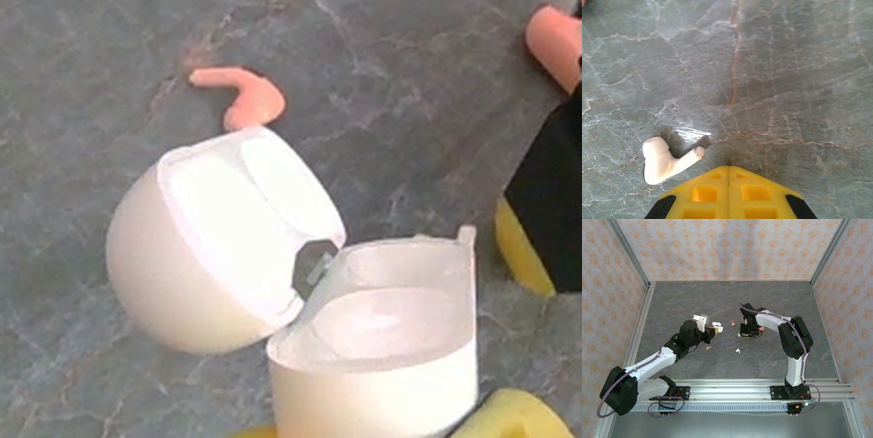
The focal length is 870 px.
| the open-lidded white case at pixel <371, 386> distance to camera | 8.0 cm |
| range to the point at <101, 136> | 27.5 cm |
| point-to-point distance the point at <408, 85>–the open-lidded white case at pixel <371, 386> | 26.0 cm |
| more remote of the point at <54, 145> and the point at <173, 196> | the point at <54, 145> |
| the point at <408, 85> z distance from camera | 32.9 cm |
| nearer the camera, the point at <275, 220> or the point at <552, 162> | the point at <275, 220> |
